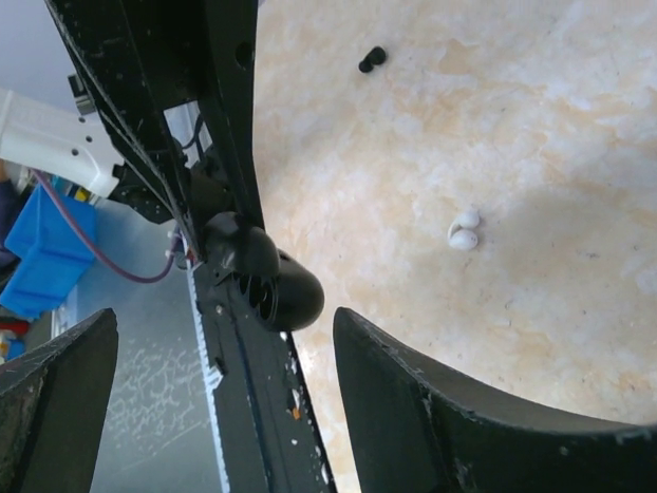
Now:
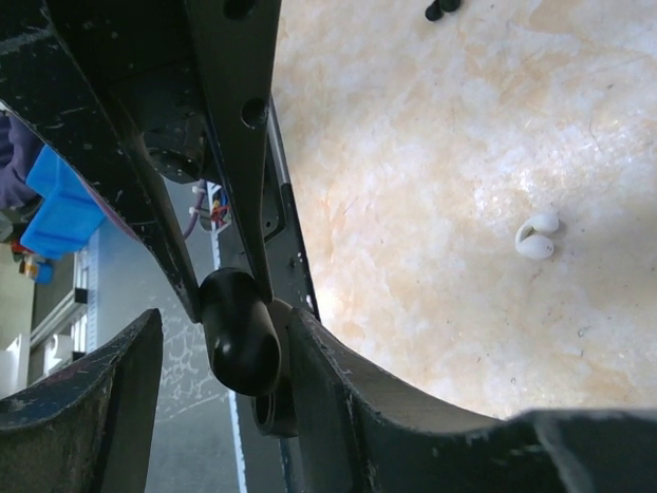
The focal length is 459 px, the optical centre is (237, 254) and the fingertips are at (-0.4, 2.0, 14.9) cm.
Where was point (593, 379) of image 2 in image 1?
[521, 343]
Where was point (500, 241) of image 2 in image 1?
[436, 240]
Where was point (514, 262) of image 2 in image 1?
[449, 256]
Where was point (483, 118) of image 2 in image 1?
[412, 144]
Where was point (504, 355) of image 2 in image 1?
[450, 336]
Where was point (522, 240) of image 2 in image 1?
[452, 235]
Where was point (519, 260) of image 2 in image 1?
[452, 253]
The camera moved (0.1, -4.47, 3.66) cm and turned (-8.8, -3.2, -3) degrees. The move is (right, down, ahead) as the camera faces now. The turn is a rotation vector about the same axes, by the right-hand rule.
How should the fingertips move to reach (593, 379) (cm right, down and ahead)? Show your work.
In image 1: (521, 343)
Lens distortion: small
Corrected for the turn = (521, 343) rotated by (8.8, 3.2, 3) degrees = (548, 289)
Disparity in y = 289 - 379 = -90 px
Pixels from centre = 289 - 254 = 35 px
Depth = (focal length * move down - pixels from centre * move ahead) / disparity = (459 * (-4.47) - 35 * 3.66) / (-90) = (-2051.73 - 128.1) / (-90) = -2179.83 / (-90) = 24.2 cm
Right of the camera: about 19.0 cm
Down from the camera: about 6.7 cm
From the fingertips = (right, down, depth) - fingertips = (19.0, 6.7, 24.2) - (-0.4, 2.0, 14.9) = (19.4, 4.7, 9.3) cm
If I closed now, would that point be between the fingertips? no
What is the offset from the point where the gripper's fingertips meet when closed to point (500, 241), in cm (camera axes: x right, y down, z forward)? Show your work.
In image 1: (436, 240)
Lens distortion: small
Corrected for the turn = (436, 240) rotated by (8.8, 3.2, 3) degrees = (473, 179)
Disparity in y = 179 - 241 = -62 px
Pixels from centre = 179 - 254 = -75 px
Depth = (focal length * move down - pixels from centre * move ahead) / disparity = (459 * (-4.47) - (-75) * 3.66) / (-62) = (-2051.73 - (-274.5)) / (-62) = -1777.23 / (-62) = 28.7 cm
Right of the camera: about 16.6 cm
Down from the camera: about -0.8 cm
From the fingertips = (right, down, depth) - fingertips = (16.6, -0.8, 28.7) - (-0.4, 2.0, 14.9) = (17.0, -2.8, 13.8) cm
If I closed now, would that point be between the fingertips? no
